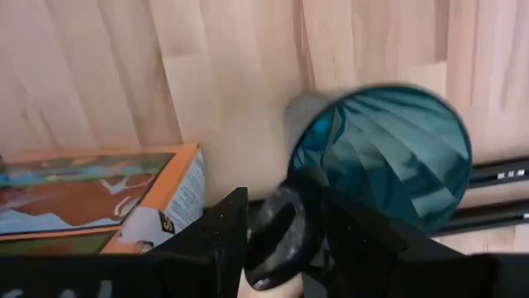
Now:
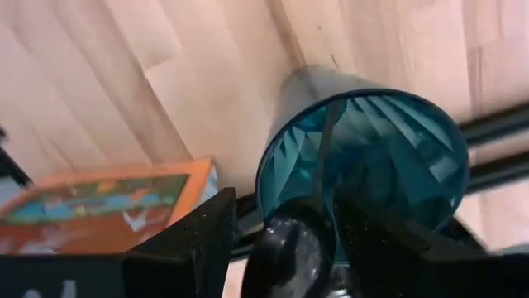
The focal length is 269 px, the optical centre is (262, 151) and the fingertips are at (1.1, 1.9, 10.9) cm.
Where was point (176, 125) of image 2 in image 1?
[178, 117]
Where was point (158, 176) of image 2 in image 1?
[143, 153]
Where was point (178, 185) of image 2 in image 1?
[163, 160]
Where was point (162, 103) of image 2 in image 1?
[171, 93]
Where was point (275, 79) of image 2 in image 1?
[286, 91]
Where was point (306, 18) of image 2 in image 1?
[323, 49]
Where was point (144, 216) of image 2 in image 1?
[124, 182]
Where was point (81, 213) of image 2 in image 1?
[52, 180]
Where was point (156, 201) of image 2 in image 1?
[138, 171]
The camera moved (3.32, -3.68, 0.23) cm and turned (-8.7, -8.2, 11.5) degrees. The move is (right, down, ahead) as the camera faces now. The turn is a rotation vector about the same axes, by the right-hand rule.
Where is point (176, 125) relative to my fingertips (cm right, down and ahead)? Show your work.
In image 1: (178, 117)
Lens distortion: small
Corrected for the turn = (178, 117) rotated by (8.7, 8.2, -11.5) degrees = (208, 90)
Parallax in y = 90 - 125 = -35 px
Pixels from centre = 90 - 151 = -61 px
Depth = (focal length * move down - pixels from centre * move ahead) / parallax = (269 * (-3.68) - (-61) * 0.23) / (-35) = (-989.92 - (-14.03)) / (-35) = -975.89 / (-35) = 27.9 cm
Right of the camera = (x - centre x) * depth / focal length = (176 - 262) * 27.9 / 269 = -8.9 cm
Down from the camera = (y - centre y) * depth / focal length = (125 - 151) * 27.9 / 269 = -2.7 cm
Offset = (right, down, depth) - fingertips = (-8.9, -2.7, 27.9) - (1.1, 1.9, 10.9) = (-10.0, -4.6, 17.0) cm
Would the fingertips close on that exact spot? no
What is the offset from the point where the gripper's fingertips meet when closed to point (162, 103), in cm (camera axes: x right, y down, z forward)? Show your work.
In image 1: (171, 93)
Lens distortion: small
Corrected for the turn = (171, 93) rotated by (8.7, 8.2, -11.5) degrees = (196, 68)
Parallax in y = 68 - 103 = -35 px
Pixels from centre = 68 - 151 = -83 px
Depth = (focal length * move down - pixels from centre * move ahead) / parallax = (269 * (-3.68) - (-83) * 0.23) / (-35) = (-989.92 - (-19.09)) / (-35) = -970.83 / (-35) = 27.7 cm
Right of the camera = (x - centre x) * depth / focal length = (162 - 262) * 27.7 / 269 = -10.3 cm
Down from the camera = (y - centre y) * depth / focal length = (103 - 151) * 27.7 / 269 = -4.9 cm
Offset = (right, down, depth) - fingertips = (-10.3, -4.9, 27.7) - (1.1, 1.9, 10.9) = (-11.4, -6.8, 16.8) cm
Would the fingertips close on that exact spot? no
